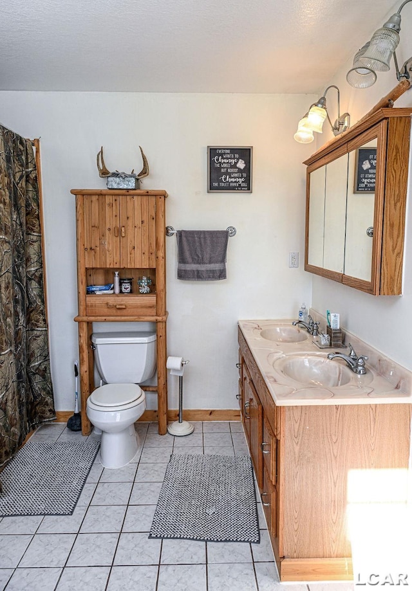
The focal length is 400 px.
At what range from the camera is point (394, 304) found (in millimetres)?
1775

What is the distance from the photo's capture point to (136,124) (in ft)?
9.41

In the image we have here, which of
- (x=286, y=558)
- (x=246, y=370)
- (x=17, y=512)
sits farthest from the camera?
(x=246, y=370)

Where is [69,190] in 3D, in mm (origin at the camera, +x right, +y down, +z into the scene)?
(-982, -761, 2918)

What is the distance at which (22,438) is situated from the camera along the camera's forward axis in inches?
107

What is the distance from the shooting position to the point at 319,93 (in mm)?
2814

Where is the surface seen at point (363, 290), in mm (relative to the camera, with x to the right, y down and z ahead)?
(718, -21, 1846)

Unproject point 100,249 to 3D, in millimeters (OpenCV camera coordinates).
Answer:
(-732, -316, 2797)

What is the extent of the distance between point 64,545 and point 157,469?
709mm

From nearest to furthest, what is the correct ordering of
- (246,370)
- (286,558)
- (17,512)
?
(286,558)
(17,512)
(246,370)

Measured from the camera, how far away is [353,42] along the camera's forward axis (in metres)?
2.11

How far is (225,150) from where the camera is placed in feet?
9.44

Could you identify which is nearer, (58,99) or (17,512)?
(17,512)

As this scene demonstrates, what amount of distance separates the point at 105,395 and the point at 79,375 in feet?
1.67

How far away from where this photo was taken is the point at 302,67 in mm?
2426

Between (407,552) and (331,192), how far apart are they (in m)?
1.77

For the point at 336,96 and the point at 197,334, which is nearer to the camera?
the point at 336,96

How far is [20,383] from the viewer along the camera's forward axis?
2705 mm

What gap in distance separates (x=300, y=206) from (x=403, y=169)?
4.37ft

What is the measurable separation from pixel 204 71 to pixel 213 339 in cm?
181

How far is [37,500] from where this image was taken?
7.25 ft

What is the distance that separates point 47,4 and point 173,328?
2050 millimetres

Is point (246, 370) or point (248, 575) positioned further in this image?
point (246, 370)
